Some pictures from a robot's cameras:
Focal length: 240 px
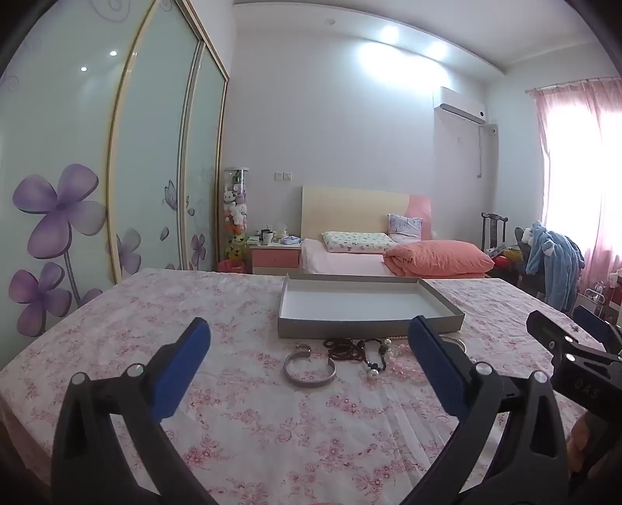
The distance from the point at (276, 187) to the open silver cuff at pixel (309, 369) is 7.4 feet.
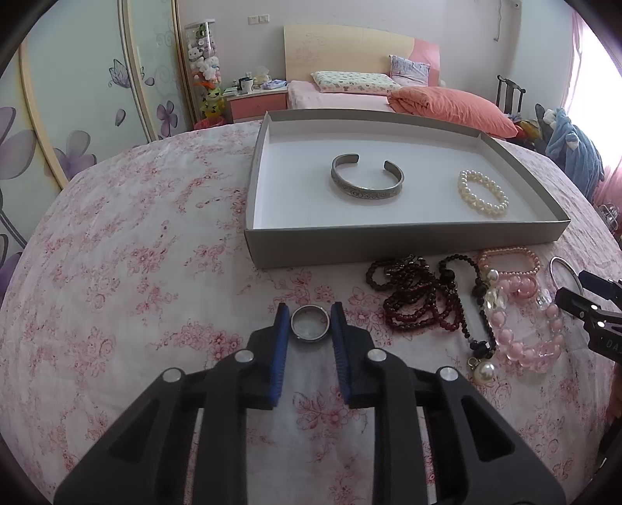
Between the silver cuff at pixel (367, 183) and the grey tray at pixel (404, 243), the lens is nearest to the grey tray.
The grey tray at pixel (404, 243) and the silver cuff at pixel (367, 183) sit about 0.3 feet from each other.
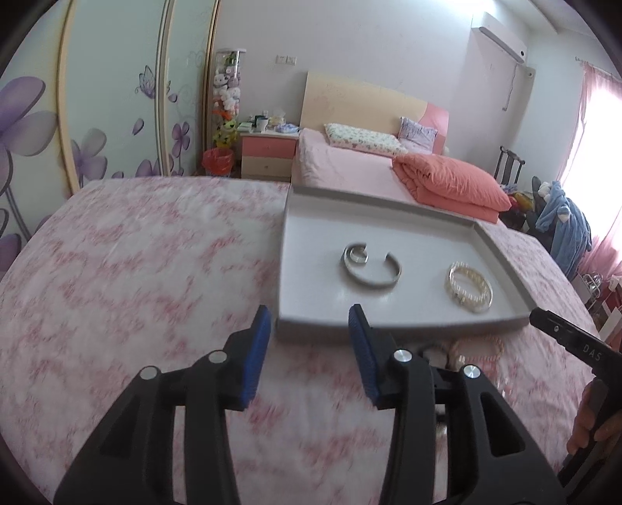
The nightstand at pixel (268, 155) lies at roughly 5.8 feet from the camera.
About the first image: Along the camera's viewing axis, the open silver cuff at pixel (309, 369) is 0.9 feet out.
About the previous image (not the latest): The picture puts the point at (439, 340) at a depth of 0.4 feet.
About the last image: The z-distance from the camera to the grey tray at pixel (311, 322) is 0.5 feet.
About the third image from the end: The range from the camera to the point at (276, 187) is 7.7 feet.
